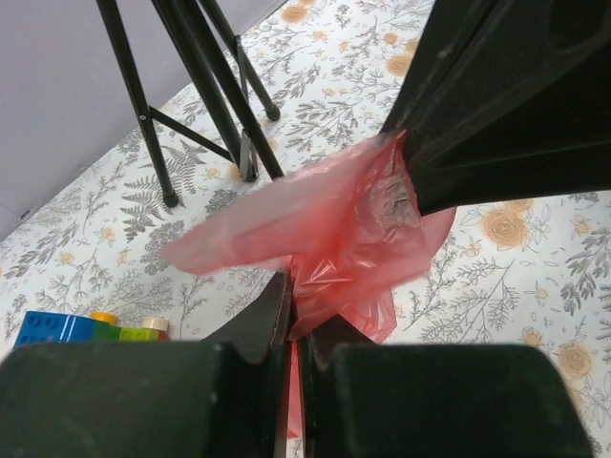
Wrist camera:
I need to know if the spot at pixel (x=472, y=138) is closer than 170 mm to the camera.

yes

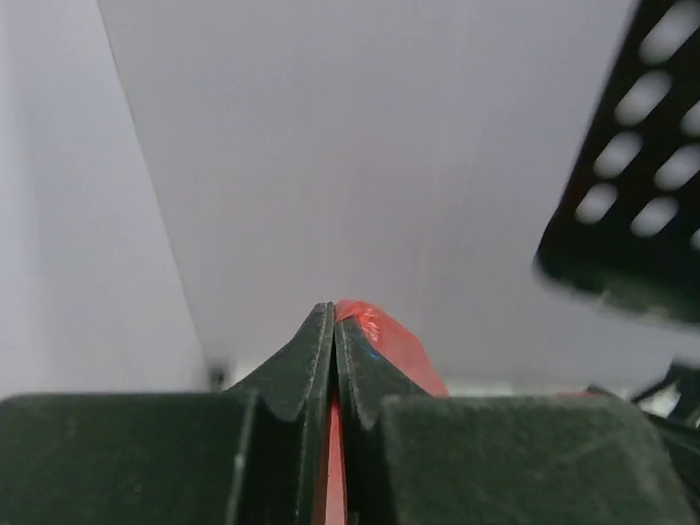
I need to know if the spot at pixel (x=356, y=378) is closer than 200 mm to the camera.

yes

